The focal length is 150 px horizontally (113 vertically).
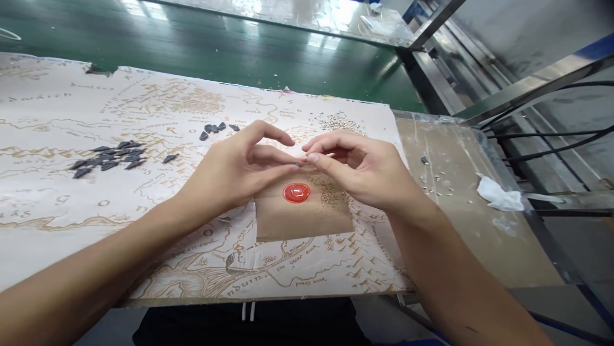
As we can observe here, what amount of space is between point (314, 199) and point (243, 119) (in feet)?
0.723

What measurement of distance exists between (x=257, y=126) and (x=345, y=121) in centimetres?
23.1

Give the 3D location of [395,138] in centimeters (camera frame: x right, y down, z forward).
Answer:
(17.9, -9.4, 34.1)

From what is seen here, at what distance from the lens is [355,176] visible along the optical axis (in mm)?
160

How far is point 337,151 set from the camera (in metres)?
0.215

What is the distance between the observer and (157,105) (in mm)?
221

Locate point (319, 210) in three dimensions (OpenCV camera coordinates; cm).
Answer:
(1.6, 7.3, 22.7)

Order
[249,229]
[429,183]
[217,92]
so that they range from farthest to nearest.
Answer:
[429,183] > [217,92] > [249,229]

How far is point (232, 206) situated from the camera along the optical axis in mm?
141

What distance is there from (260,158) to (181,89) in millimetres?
261

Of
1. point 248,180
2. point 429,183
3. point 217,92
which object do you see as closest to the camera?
point 248,180

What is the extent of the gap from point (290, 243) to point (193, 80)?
412mm

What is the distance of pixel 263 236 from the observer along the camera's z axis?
191 mm

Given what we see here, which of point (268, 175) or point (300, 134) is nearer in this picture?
point (268, 175)

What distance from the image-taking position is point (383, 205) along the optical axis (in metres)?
0.163

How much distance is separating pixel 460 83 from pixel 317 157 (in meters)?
0.633

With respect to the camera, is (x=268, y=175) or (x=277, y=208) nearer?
(x=268, y=175)

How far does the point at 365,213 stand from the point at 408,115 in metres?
0.328

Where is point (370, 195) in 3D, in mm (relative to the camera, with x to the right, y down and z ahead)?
(61, 29, 160)

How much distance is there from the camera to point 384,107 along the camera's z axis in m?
0.372

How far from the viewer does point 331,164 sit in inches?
6.66

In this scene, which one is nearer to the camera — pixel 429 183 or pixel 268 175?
pixel 268 175

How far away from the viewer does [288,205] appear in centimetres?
21.6
